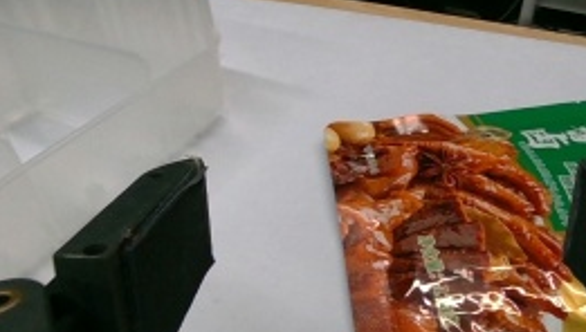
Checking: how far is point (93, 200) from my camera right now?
Its depth is about 247 millimetres.
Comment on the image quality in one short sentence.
The image is low-resolution and slightly soft, but the lighting is adequate.
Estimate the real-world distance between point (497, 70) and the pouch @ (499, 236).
~181 millimetres
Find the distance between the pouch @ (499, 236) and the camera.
Close to 205 millimetres.
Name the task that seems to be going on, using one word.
Grasping
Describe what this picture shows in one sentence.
A shiny food packet with a green corner and a picture of reddish-brown food lies on a white surface near a translucent plastic bin, with black gripper fingers in the foreground.
